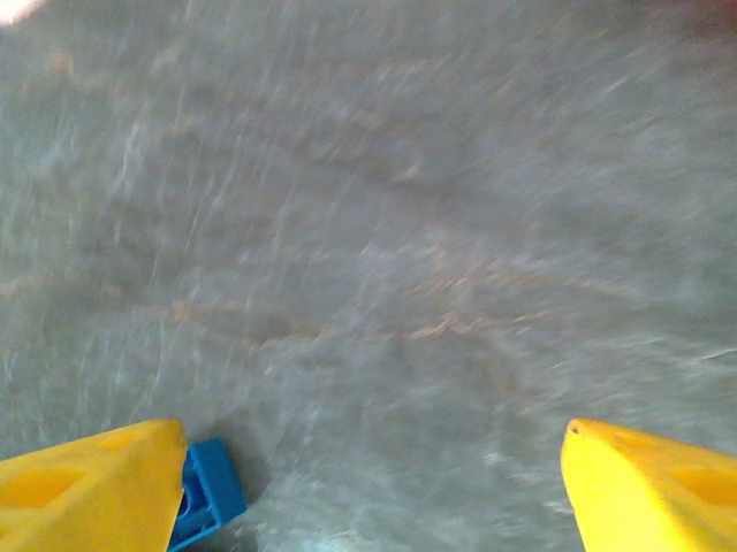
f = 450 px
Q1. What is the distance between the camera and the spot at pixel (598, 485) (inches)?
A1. Approximately 3.2 inches.

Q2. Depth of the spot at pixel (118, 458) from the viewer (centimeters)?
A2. Approximately 7.2 centimeters.

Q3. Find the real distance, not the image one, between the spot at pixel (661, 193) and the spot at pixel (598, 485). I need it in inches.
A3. Approximately 5.3 inches.

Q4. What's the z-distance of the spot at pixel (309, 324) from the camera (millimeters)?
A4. Approximately 195 millimeters.

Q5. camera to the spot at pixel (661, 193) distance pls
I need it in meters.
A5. Approximately 0.172 meters.

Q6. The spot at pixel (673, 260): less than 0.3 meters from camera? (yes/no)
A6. Yes.

